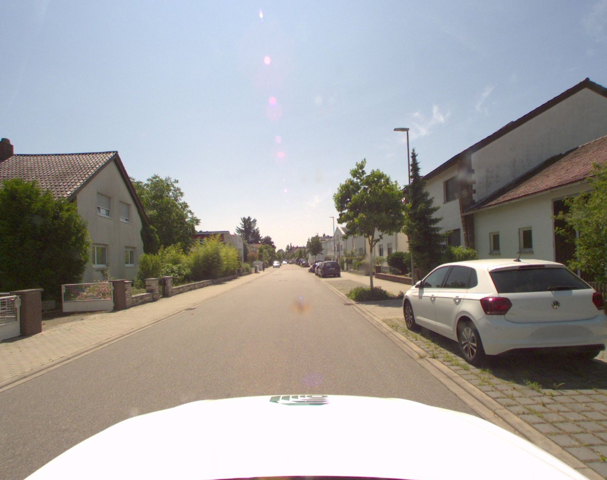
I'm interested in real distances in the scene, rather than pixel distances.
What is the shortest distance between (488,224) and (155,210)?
2567 centimetres

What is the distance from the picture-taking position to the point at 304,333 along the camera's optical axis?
7.29 metres

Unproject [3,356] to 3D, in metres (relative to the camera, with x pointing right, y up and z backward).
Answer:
(-5.38, -2.07, -6.11)

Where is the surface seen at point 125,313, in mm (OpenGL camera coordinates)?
(-5905, -2411, -11476)

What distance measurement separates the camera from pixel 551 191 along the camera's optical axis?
12.9 metres

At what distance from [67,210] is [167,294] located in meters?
5.66

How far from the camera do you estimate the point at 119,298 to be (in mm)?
12247

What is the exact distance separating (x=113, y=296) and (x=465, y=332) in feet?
37.7

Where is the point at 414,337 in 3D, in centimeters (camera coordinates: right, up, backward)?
(208, -181, -664)

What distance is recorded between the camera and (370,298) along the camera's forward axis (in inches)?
518

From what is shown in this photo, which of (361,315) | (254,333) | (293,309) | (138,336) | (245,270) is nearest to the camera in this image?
(254,333)

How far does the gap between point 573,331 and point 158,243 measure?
86.7ft

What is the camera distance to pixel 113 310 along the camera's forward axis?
12095 mm

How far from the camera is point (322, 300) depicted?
1317 cm

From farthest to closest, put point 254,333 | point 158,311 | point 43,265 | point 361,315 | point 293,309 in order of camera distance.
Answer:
point 43,265
point 158,311
point 293,309
point 361,315
point 254,333

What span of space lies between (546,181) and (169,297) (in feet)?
54.0

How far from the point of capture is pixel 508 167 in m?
18.5

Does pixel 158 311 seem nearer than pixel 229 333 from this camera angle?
No

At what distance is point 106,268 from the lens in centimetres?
1971

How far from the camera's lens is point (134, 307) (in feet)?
42.6

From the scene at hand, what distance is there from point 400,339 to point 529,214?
10.6 metres

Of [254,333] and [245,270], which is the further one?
[245,270]

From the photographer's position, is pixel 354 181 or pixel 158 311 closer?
pixel 158 311
